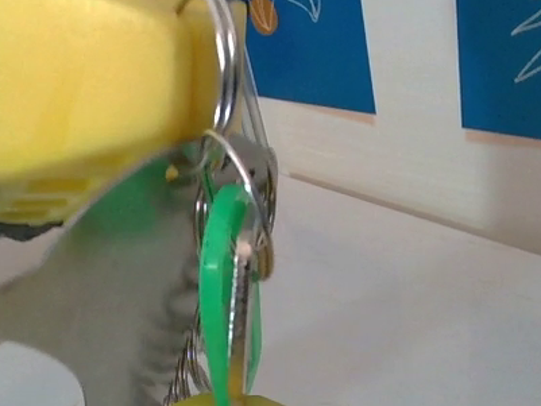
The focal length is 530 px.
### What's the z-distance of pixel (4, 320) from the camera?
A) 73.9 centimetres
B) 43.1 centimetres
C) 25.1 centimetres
A

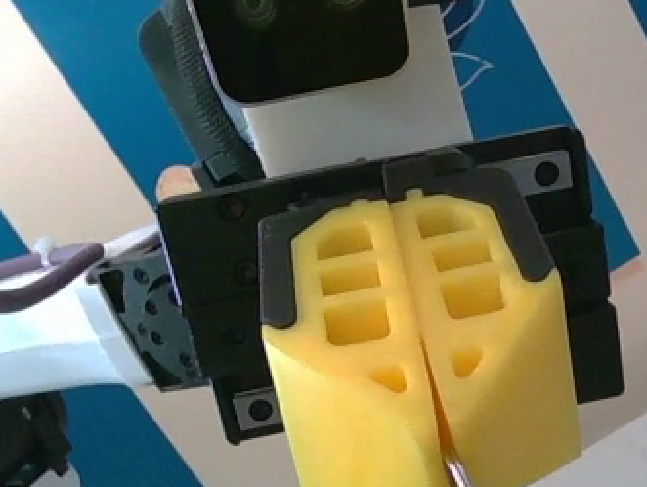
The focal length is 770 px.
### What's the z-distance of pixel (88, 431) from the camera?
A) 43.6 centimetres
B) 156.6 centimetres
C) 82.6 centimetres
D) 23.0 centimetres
C

